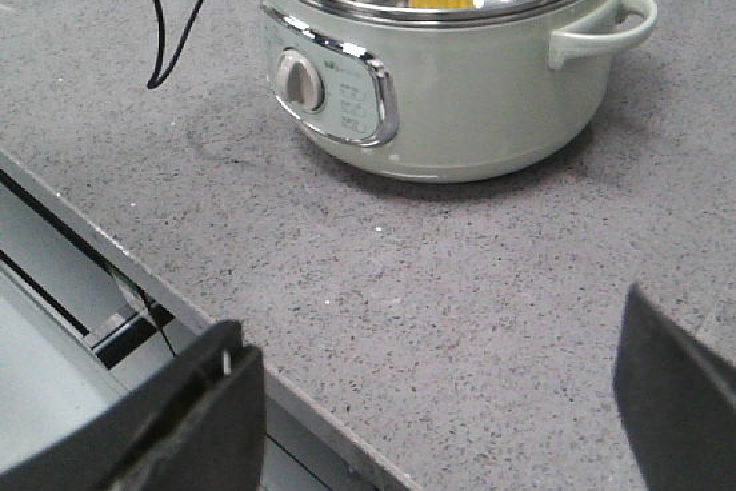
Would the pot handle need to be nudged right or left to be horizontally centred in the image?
left
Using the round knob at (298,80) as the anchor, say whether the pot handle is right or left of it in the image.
right
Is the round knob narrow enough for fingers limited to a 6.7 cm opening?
yes
